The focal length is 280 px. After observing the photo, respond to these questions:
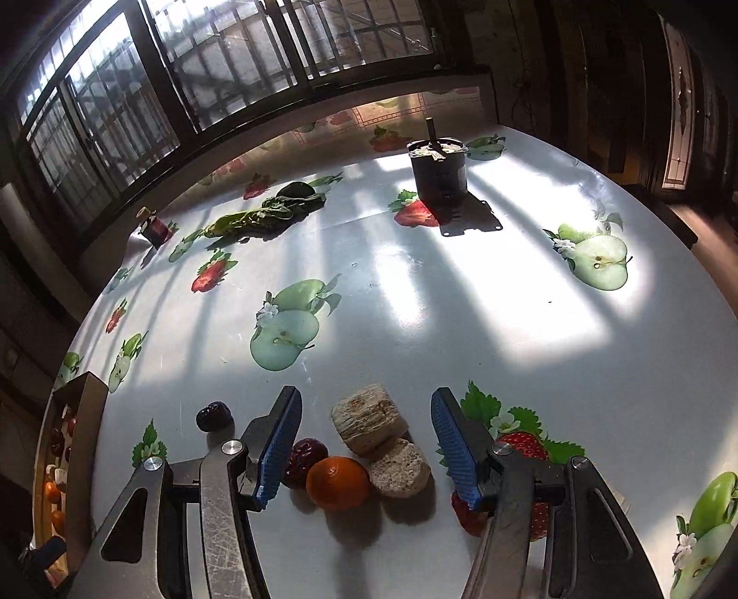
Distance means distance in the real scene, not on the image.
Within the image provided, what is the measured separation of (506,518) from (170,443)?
23.2cm

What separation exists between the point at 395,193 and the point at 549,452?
0.980ft

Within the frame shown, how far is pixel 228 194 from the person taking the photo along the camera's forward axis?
0.510m

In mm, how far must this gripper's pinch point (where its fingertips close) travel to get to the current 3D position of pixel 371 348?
56

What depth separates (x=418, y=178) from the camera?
0.867 ft

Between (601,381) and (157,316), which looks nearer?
(601,381)

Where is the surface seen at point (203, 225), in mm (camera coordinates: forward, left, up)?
(457, 308, 177)

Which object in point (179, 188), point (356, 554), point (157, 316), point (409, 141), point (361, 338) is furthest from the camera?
point (179, 188)

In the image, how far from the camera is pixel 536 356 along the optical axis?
144 mm

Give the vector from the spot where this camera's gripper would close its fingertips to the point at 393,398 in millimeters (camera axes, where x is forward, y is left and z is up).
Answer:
(27, -15, -9)

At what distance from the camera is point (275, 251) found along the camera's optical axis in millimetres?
296

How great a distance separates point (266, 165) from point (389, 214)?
1.177ft

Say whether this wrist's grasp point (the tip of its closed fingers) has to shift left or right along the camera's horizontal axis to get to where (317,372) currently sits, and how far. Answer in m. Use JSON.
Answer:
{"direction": "left", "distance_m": 0.032}

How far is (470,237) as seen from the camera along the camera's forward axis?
0.225 meters

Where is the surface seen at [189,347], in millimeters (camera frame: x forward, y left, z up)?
(237, 170, -28)

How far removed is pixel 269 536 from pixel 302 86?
1.338 m

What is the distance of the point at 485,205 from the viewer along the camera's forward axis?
0.251 meters

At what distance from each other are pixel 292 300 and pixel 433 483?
0.177 metres

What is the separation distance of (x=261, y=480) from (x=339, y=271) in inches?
7.66

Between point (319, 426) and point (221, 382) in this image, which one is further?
point (221, 382)

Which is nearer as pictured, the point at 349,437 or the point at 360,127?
the point at 349,437

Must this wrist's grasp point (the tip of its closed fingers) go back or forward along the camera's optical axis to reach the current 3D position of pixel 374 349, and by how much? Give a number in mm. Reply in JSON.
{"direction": "forward", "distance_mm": 51}

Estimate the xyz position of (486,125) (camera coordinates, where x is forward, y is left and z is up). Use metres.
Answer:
(0.375, -0.212, 0.336)

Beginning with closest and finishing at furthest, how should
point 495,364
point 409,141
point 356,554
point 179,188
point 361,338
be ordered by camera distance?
point 356,554
point 495,364
point 361,338
point 409,141
point 179,188

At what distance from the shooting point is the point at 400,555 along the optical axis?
0.099 m

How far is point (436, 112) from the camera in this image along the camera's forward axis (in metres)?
0.402

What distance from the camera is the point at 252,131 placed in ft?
2.954
